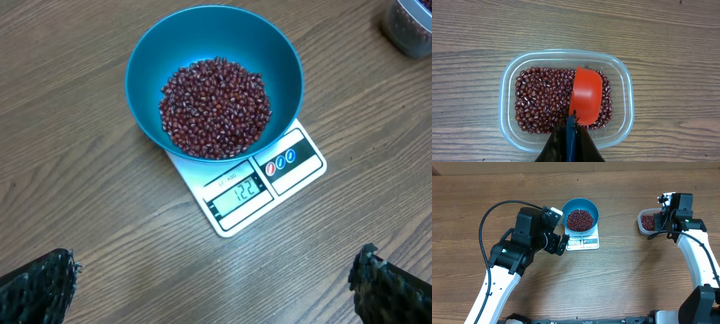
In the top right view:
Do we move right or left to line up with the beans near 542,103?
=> left
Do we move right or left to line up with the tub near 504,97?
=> left
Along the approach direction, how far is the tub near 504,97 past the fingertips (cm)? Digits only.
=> 6.2
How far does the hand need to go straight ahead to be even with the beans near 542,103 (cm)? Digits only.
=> 8.7
